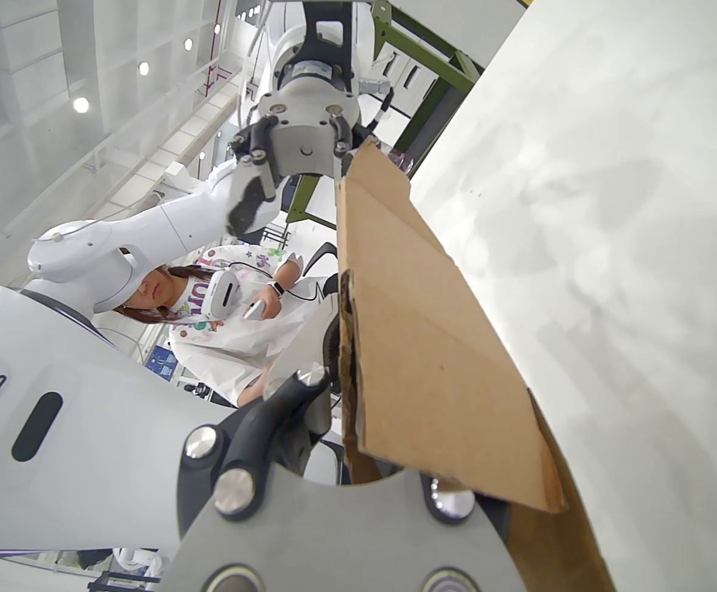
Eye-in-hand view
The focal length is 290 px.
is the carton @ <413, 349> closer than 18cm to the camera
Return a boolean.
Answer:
True
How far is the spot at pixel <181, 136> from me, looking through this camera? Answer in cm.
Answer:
540.6cm.
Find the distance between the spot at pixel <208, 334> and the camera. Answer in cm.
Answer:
85.0cm.
